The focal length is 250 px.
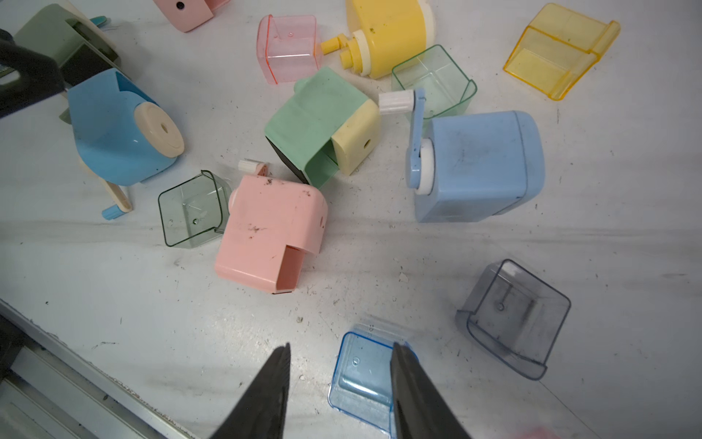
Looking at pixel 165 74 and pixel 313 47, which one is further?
pixel 165 74

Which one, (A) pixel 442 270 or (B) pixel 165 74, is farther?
(B) pixel 165 74

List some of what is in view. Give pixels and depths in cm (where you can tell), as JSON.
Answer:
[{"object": "pink plastic sharpener", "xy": [266, 228], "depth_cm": 17.6}, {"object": "smoky grey-blue tray", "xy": [513, 319], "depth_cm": 19.6}, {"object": "clear blue plastic tray", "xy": [361, 375]}, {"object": "pale blue crank sharpener", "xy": [479, 163], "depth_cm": 14.5}, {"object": "clear green tray", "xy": [190, 213]}]

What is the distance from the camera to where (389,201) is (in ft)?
0.743

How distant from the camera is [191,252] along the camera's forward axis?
23.6 centimetres

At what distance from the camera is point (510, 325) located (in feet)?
0.640

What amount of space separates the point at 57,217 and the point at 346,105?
32.5 centimetres

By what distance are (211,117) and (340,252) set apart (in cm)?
19.6

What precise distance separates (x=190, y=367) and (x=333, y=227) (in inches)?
6.67

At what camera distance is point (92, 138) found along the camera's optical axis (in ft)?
0.690

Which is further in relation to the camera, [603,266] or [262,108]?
[262,108]

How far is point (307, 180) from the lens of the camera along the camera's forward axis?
8.14 inches

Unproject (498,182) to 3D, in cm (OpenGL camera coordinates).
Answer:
(9.1, 2.0, -14.2)

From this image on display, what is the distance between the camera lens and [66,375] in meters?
0.225

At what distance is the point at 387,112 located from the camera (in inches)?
5.59

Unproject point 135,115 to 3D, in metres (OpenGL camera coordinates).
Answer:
(-0.179, 0.084, -0.214)

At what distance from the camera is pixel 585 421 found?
0.586 feet

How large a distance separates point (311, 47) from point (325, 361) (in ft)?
0.886
